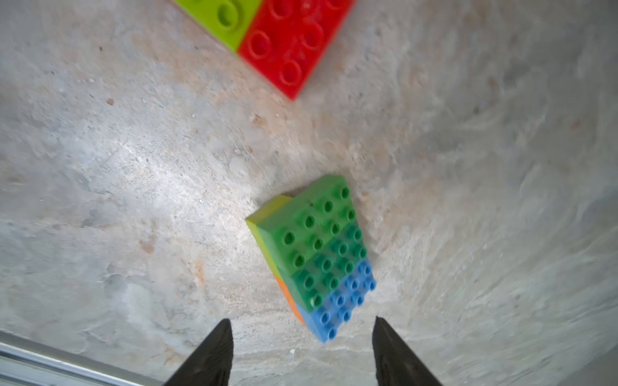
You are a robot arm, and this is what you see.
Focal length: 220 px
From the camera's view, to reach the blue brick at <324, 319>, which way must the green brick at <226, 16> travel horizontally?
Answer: right
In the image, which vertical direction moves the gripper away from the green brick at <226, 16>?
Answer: down
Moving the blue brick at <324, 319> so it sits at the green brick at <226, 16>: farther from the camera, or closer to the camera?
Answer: closer
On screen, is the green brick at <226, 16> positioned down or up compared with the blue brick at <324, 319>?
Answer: up
